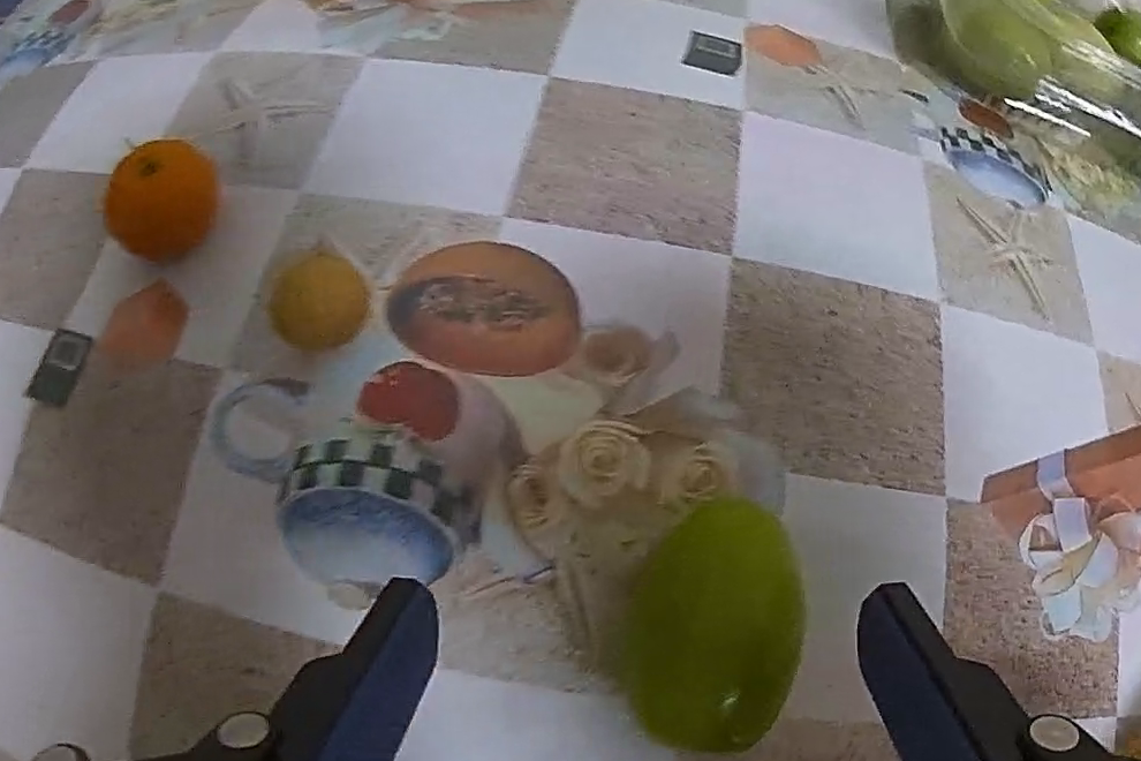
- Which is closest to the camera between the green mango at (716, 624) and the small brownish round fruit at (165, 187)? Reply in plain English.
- Comparing how far the green mango at (716, 624) and the small brownish round fruit at (165, 187) are from the camera, the nearer is the green mango.
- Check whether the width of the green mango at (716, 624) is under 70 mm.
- yes
